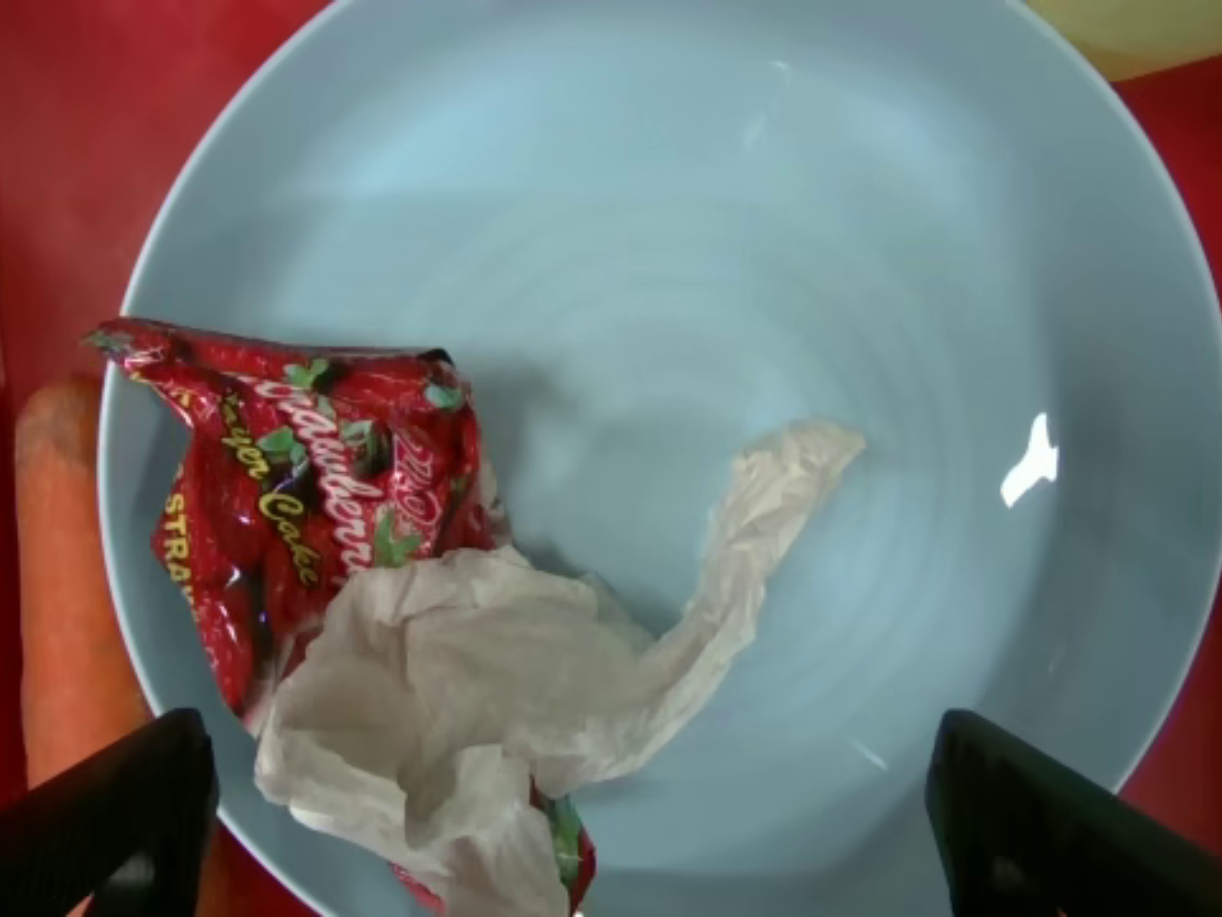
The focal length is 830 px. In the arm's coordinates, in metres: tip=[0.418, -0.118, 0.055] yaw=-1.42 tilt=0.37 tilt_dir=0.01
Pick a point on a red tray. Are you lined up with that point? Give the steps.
Red tray: pixel (21, 110)
Spot straight below the gripper: (561, 663)
Error right in the picture ≈ -0.094 m
Error up in the picture ≈ 0.089 m
Picture right, in the arm's axes = (cos(yaw), sin(yaw)) = (cos(-1.42), sin(-1.42)) = (0.150, -0.989)
Picture up, in the arm's axes = (-sin(yaw), cos(yaw)) = (0.989, 0.150)
Move = error right × picture right + error up × picture up = -0.094 × (0.150, -0.989) + 0.089 × (0.989, 0.150) = (0.074, 0.106) m
Goal = tip + move = (0.418, -0.118) + (0.074, 0.106) = (0.492, -0.012) m
Length of the move = √(0.074² + 0.106²) = 0.129 m
Lined up (within 0.02 m)? 0.129 ≥ 0.02, so no
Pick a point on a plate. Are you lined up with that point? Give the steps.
Plate: pixel (734, 217)
Spot straight below the gripper: (561, 663)
Error right in the picture ≈ 0.030 m
Error up in the picture ≈ 0.072 m
Picture right, in the arm's axes = (cos(yaw), sin(yaw)) = (cos(-1.42), sin(-1.42)) = (0.150, -0.989)
Picture up, in the arm's axes = (-sin(yaw), cos(yaw)) = (0.989, 0.150)
Move = error right × picture right + error up × picture up = 0.030 × (0.150, -0.989) + 0.072 × (0.989, 0.150) = (0.076, -0.019) m
Goal = tip + move = (0.418, -0.118) + (0.076, -0.019) = (0.494, -0.137) m
Length of the move = √(0.076² + (-0.019)²) = 0.078 m
Lined up (within 0.02 m)? 0.078 ≥ 0.02, so no
